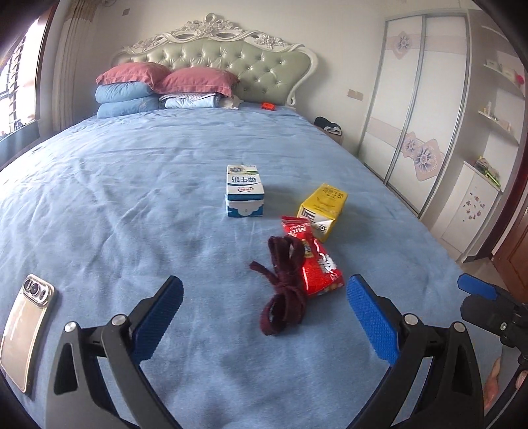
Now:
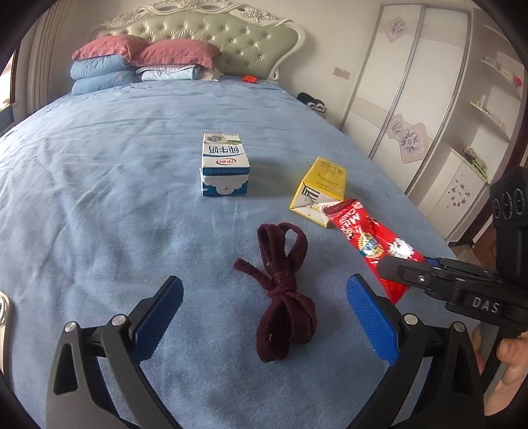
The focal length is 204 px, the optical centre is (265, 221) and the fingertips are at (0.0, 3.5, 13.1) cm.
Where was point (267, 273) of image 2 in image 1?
[275, 273]
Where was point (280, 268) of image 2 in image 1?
[283, 268]
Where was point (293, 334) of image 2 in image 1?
[287, 315]
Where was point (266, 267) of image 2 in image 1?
[274, 268]
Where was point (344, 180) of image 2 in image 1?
[341, 203]
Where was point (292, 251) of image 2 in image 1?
[293, 256]
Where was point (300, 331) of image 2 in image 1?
[292, 313]
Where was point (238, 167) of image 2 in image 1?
[255, 194]
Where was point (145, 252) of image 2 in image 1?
[182, 256]
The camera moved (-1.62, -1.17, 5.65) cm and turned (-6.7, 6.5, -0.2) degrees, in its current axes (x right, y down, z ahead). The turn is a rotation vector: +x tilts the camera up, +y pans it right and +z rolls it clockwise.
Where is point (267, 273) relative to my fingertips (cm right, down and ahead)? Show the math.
Match in image 1: (275, 273)
Lens distortion: small
Without the rotation = (275, 273) rotated by (6.7, -6.5, 0.2) degrees = (252, 248)
Parallax in y = 248 - 273 = -25 px
Pixels from centre = 248 - 221 = 27 px
Depth = (focal length * move down - pixels from centre * move ahead) / parallax = (204 * (-1.17) - 27 * 5.65) / (-25) = (-238.68 - 152.55) / (-25) = -391.23 / (-25) = 15.6 cm
Right of the camera = (x - centre x) * depth / focal length = (267 - 265) * 15.6 / 204 = 0.2 cm
Down from the camera = (y - centre y) * depth / focal length = (273 - 221) * 15.6 / 204 = 4.0 cm
From the fingertips = (right, down, depth) - fingertips = (0.2, 4.0, 15.6) - (0.0, 3.5, 13.1) = (0.2, 0.5, 2.5) cm
Would the fingertips close on that exact spot? no
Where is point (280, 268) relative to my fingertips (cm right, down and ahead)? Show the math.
Match in image 1: (283, 268)
Lens distortion: small
Without the rotation = (283, 268) rotated by (6.7, -6.5, 0.2) degrees = (260, 243)
Parallax in y = 243 - 268 = -25 px
Pixels from centre = 243 - 221 = 22 px
Depth = (focal length * move down - pixels from centre * move ahead) / parallax = (204 * (-1.17) - 22 * 5.65) / (-25) = (-238.68 - 124.3) / (-25) = -362.98 / (-25) = 14.5 cm
Right of the camera = (x - centre x) * depth / focal length = (280 - 265) * 14.5 / 204 = 1.1 cm
Down from the camera = (y - centre y) * depth / focal length = (268 - 221) * 14.5 / 204 = 3.3 cm
From the fingertips = (right, down, depth) - fingertips = (1.1, 3.3, 14.5) - (0.0, 3.5, 13.1) = (1.1, -0.2, 1.4) cm
Would the fingertips close on that exact spot? maybe
